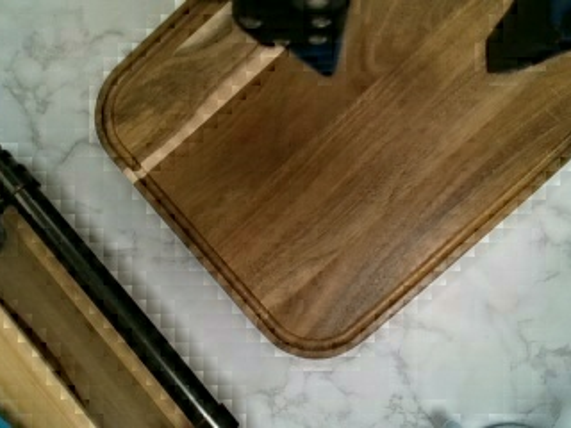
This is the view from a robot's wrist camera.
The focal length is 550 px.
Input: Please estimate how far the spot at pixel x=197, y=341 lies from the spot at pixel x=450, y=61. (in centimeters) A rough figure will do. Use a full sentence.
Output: The distance from the spot at pixel x=197, y=341 to the spot at pixel x=450, y=61 is 31 centimetres.
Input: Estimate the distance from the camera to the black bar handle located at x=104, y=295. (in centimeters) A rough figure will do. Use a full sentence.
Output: In this image, the depth of the black bar handle located at x=104, y=295 is roughly 38 centimetres.
